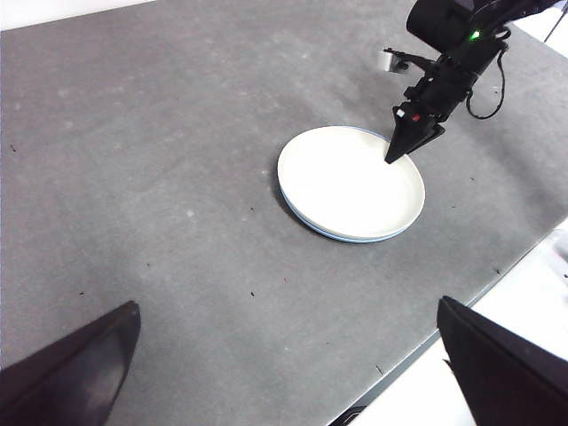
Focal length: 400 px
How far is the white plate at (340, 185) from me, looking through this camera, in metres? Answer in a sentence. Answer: From the viewpoint of this photo, the white plate at (340, 185) is 0.563m away.
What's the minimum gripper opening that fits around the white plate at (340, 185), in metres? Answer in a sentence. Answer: From the image, the width of the white plate at (340, 185) is estimated at 0.205m.
